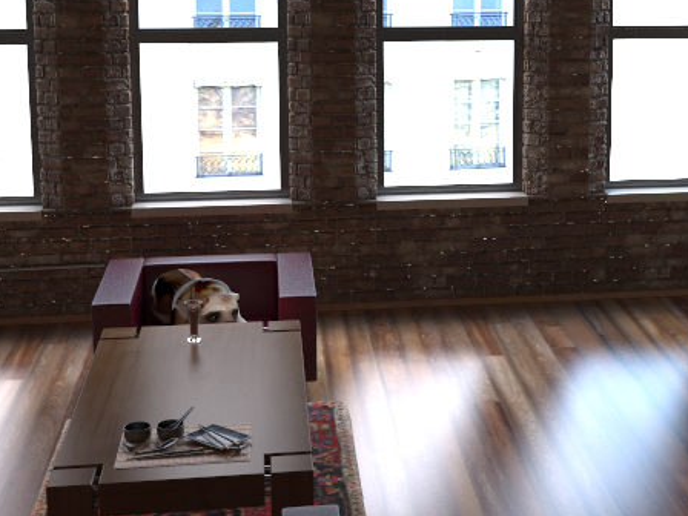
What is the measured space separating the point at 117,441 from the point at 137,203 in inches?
135

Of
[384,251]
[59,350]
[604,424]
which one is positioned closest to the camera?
[604,424]

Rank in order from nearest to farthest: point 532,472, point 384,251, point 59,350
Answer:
point 532,472 < point 59,350 < point 384,251

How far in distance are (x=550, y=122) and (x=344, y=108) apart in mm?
1286

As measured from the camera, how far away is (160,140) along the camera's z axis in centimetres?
845

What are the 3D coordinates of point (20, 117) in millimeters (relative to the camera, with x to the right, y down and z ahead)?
(-1917, -849, 8366)

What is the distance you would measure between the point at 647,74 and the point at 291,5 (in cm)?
231

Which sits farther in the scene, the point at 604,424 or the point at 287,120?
the point at 287,120

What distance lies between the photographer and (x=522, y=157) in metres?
8.57

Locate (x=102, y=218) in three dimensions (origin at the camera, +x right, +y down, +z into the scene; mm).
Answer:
(-1431, -244, 8375)

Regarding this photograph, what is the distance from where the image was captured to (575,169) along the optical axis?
8476 millimetres

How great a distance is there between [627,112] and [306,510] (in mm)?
4827

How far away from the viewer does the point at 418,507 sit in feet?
19.3

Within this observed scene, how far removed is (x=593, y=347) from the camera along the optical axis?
778cm

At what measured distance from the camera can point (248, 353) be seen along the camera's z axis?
6.15 metres

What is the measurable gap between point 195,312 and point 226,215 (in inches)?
86.3

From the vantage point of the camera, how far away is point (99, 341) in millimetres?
6377

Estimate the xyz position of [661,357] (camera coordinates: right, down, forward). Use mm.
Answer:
(1778, 563, 7598)

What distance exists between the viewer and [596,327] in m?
8.13

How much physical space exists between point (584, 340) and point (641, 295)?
966 mm

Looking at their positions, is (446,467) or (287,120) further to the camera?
(287,120)

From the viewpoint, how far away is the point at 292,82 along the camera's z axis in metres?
8.30

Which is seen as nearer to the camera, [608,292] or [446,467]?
[446,467]
